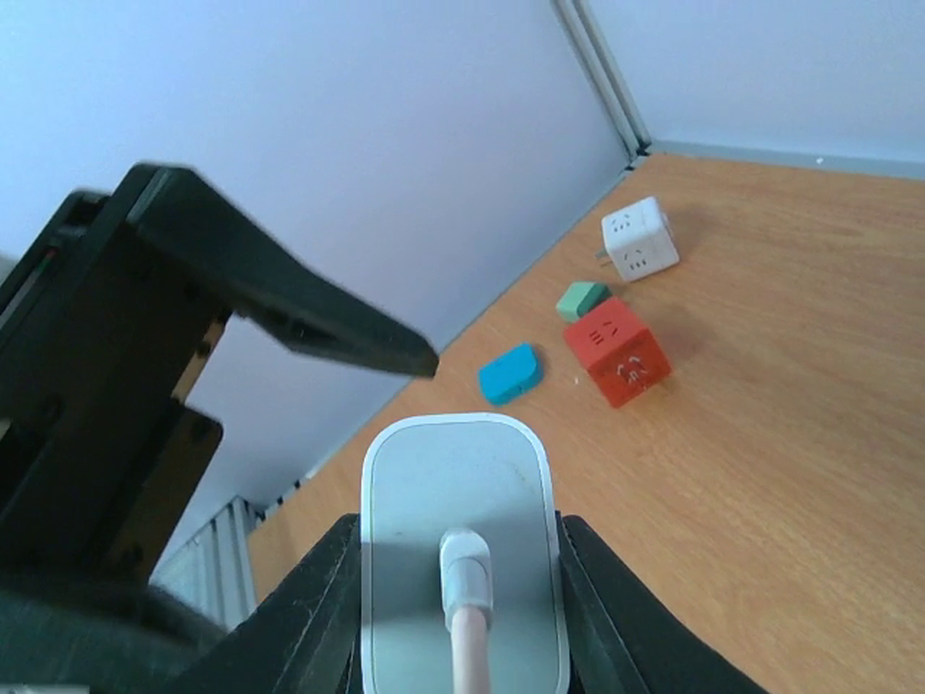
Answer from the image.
How much is the width of the red cube socket at <617, 350>?
Options: 3.4 in | 2.3 in | 1.5 in
Answer: 2.3 in
How much jaw opening does the white plug at <638, 232> require?
Options: 2.3 in | 1.5 in
Answer: 2.3 in
Can I get the width of the cyan block at <515, 372>?
Options: 1.6 in | 2.6 in
Answer: 2.6 in
Determine whether the cyan block at <515, 372> or the red cube socket at <617, 350> is closer to the camera.
Options: the red cube socket | the cyan block
Answer: the red cube socket
How far apart, point to point, are the white plug at <638, 232> and the red cube socket at <617, 350>?
Options: 2.0 in | 3.4 in | 5.9 in
Answer: 5.9 in
